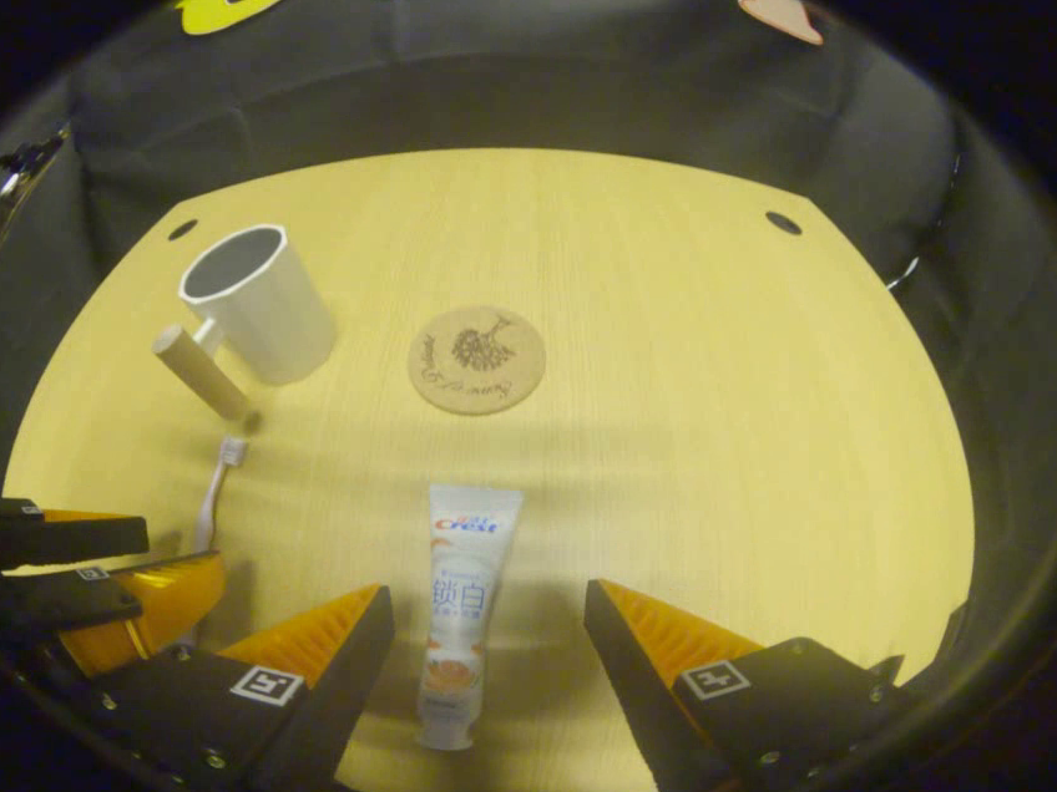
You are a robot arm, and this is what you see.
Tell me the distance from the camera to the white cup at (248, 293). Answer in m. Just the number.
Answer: 0.19
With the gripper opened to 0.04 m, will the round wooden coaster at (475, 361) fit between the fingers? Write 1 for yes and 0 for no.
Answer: 0
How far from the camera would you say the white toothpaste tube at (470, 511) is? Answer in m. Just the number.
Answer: 0.21
